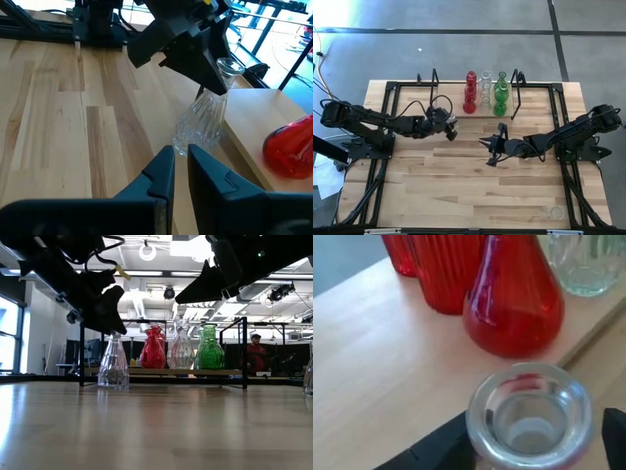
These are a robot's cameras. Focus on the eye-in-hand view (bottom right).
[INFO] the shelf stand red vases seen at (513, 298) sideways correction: left 12 mm
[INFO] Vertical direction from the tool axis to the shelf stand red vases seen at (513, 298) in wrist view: up
